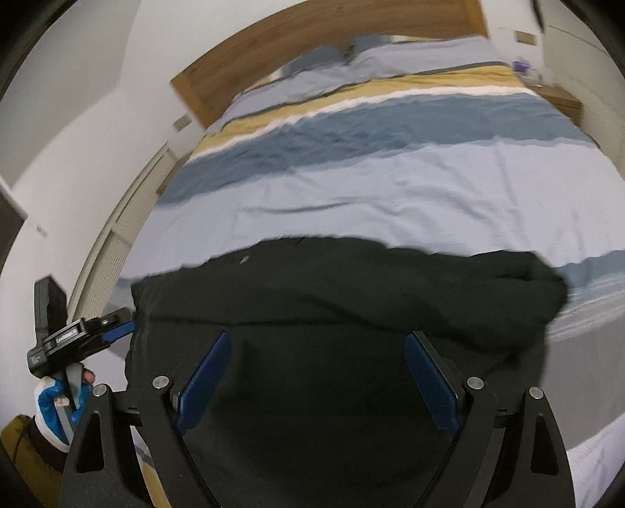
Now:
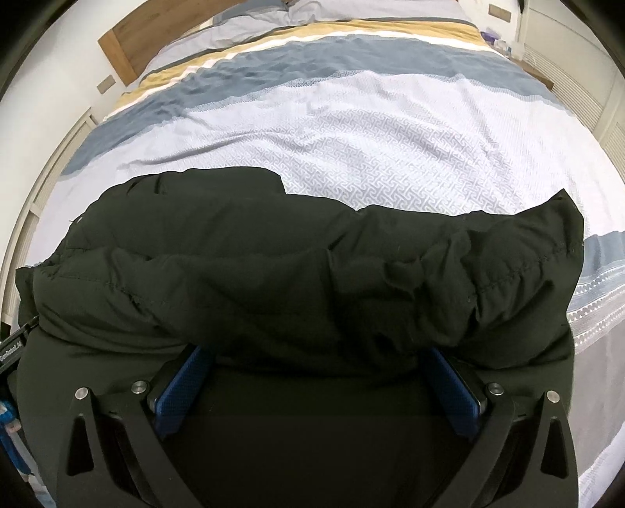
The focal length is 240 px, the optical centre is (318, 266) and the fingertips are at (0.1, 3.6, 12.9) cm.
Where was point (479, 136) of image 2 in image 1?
[505, 197]
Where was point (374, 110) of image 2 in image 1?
[438, 184]
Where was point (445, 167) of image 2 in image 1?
[480, 225]
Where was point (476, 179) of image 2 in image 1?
[499, 232]
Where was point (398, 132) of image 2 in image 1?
[453, 202]
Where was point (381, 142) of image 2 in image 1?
[443, 210]
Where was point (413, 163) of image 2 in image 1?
[461, 224]
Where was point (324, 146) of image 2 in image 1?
[408, 212]
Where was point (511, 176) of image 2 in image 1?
[525, 224]
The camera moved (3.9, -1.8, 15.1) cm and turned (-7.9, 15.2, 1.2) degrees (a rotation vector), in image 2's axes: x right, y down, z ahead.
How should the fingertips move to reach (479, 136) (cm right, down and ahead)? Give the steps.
In image 1: (505, 197)
Lens distortion: too large to triangulate
Estimated depth ≈ 19.4 cm
Right of the camera ≈ 18.0 cm
Down from the camera ≈ -14.5 cm
Offset = (right, down, depth) - fingertips = (18.0, -14.5, 19.4) - (0.1, 3.6, 12.9) = (17.9, -18.1, 6.5) cm
Between the fingers? no
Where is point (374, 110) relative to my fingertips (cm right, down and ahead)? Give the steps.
In image 1: (438, 184)
Lens distortion: too large to triangulate
Estimated depth ≈ 22.9 cm
Right of the camera ≈ 6.5 cm
Down from the camera ≈ -17.9 cm
Offset = (right, down, depth) - fingertips = (6.5, -17.9, 22.9) - (0.1, 3.6, 12.9) = (6.4, -21.5, 10.0) cm
Between the fingers? no
